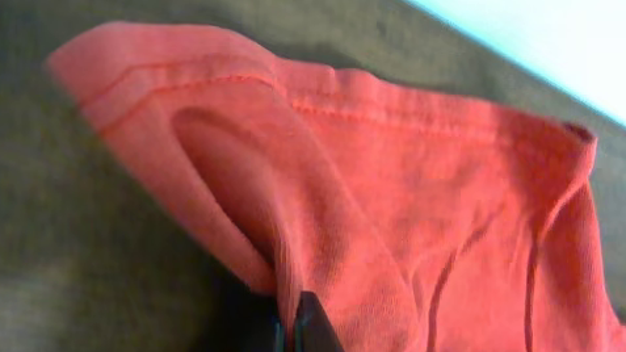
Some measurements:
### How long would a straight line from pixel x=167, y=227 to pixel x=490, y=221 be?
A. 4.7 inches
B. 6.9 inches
A

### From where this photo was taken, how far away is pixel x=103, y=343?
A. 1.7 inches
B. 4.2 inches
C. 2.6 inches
B

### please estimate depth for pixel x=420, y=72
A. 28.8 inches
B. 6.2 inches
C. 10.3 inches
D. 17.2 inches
B

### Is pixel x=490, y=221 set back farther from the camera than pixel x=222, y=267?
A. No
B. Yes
B

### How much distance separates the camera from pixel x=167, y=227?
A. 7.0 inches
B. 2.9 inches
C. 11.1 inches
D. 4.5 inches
D

